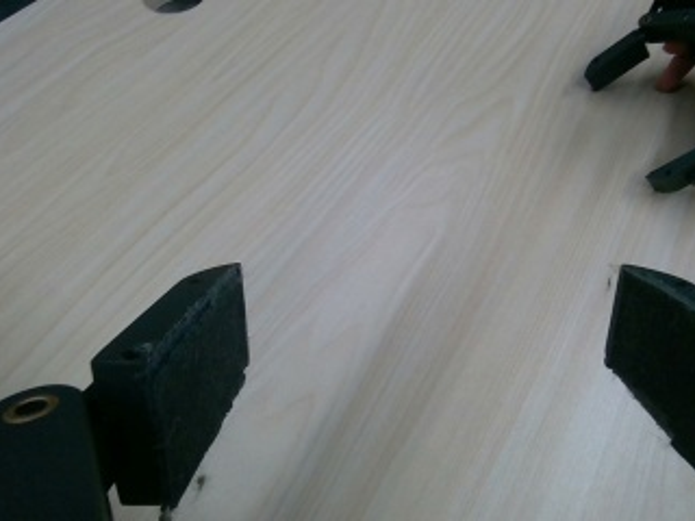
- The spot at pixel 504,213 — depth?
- about 27.4 cm
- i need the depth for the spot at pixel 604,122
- about 30.8 cm
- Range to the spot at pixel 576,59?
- about 33.9 cm
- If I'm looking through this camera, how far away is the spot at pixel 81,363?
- about 24.2 cm
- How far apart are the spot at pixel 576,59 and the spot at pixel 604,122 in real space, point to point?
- about 6.5 cm
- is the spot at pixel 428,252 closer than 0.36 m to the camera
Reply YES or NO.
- YES
